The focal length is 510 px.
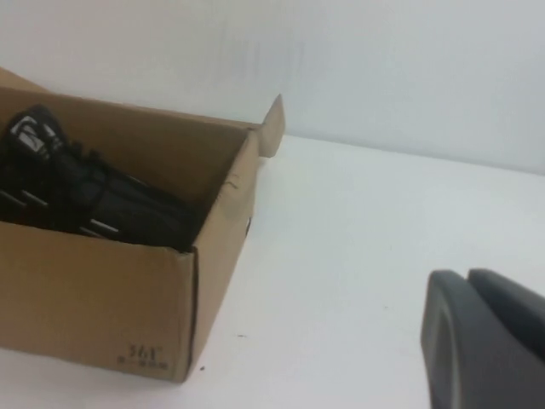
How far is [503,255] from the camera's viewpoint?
590 mm

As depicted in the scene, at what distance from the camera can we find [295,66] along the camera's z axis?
0.785 m

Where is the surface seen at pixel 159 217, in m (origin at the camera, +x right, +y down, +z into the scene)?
(-0.097, 0.007, 0.472)

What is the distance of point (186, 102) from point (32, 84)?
25.8 cm

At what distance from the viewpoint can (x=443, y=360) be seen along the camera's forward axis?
10.4 centimetres

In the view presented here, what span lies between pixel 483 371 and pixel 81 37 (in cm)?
84.8

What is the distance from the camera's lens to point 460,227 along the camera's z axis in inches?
24.99

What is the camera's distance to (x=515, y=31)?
720mm

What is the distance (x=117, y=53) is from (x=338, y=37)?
344mm

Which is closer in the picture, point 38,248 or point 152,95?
point 38,248

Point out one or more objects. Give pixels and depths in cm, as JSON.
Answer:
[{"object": "shoe", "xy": [77, 199], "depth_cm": 46.0}, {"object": "box", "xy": [93, 299], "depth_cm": 35.1}]

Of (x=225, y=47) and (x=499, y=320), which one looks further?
(x=225, y=47)

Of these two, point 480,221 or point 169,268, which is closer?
point 169,268

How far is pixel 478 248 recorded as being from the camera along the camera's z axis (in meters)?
0.597

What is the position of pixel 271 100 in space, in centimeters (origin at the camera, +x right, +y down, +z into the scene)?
(1.0, -17.4, 81.6)

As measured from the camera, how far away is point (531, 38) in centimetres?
72.2

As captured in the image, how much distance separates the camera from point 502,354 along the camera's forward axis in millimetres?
76

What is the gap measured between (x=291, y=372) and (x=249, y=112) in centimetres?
51.3
